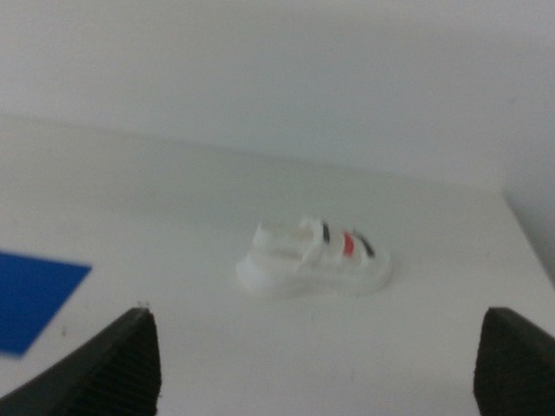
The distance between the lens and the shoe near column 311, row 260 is 418 millimeters.
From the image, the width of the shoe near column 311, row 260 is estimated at 60 millimeters.
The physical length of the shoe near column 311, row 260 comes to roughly 129 millimeters.
